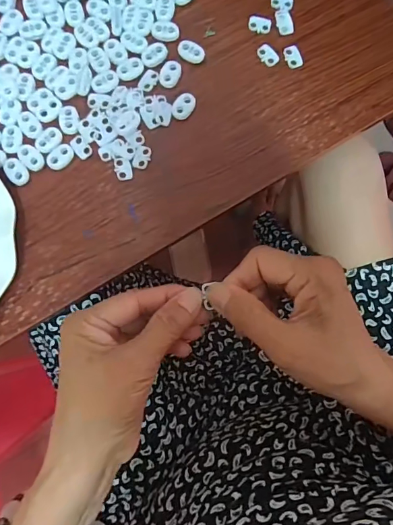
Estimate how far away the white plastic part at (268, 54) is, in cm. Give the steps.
Edge pixels: (259, 47), (275, 65)
True span: about 2.0 cm
Span in the image = sqrt((275 - 259)^2 + (65 - 47)^2) = 24 px
Focal length: about 420 px
Distance from the camera = focal length * true span / span in the image = 420 * 2.0 / 24 = 35.0 cm
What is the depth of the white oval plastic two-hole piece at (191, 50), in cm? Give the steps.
Edge pixels: (177, 52), (205, 52)
True span: about 2.3 cm
Span in the image = 205 - 177 = 28 px
Distance from the camera = focal length * true span / span in the image = 420 * 2.3 / 28 = 34.5 cm
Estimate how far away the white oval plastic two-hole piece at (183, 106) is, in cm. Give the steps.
Edge pixels: (184, 93), (184, 120)
True span: about 2.2 cm
Span in the image = 120 - 93 = 27 px
Distance from the camera = focal length * true span / span in the image = 420 * 2.2 / 27 = 34.2 cm
